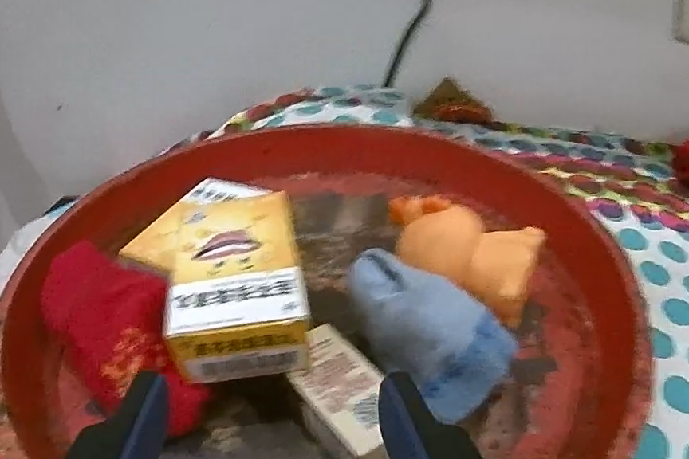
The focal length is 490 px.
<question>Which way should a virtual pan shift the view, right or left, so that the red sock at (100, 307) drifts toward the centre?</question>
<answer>left</answer>
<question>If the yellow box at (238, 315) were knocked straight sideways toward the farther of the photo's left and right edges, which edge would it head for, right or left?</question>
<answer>right</answer>
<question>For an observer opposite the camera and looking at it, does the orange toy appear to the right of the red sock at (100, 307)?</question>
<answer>no</answer>
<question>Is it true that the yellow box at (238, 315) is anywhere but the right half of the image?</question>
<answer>yes</answer>
